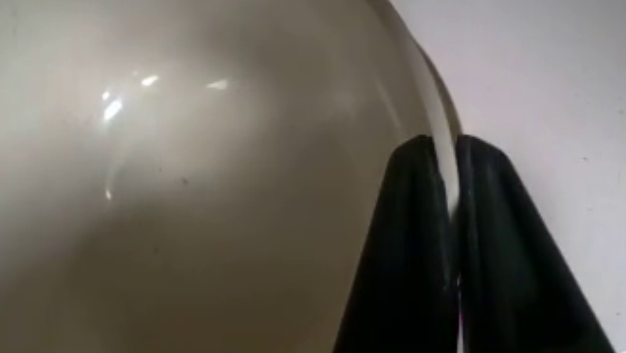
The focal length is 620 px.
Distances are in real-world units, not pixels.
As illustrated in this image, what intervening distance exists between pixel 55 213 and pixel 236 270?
0.057 m

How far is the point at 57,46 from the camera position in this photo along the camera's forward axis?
7.46 inches

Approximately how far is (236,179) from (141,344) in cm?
5.8

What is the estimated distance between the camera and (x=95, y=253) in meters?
0.204

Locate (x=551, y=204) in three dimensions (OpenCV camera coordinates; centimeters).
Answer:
(7.7, 0.9, 19.3)

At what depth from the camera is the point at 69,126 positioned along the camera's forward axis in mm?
200

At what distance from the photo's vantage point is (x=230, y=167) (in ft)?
0.656

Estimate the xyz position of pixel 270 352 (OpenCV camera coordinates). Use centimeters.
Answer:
(-1.2, 5.4, 19.4)

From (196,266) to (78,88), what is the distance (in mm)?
65

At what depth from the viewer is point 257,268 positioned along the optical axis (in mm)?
196

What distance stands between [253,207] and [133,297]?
4.7 cm

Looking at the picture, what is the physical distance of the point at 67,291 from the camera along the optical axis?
0.199 metres

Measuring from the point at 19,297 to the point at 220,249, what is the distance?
0.057 meters

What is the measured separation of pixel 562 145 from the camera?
0.194m

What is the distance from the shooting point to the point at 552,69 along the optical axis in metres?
0.198

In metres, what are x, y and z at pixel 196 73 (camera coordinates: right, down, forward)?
(-0.035, -0.032, 0.198)

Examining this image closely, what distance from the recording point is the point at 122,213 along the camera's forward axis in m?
0.207

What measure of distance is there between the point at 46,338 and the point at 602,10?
0.659ft
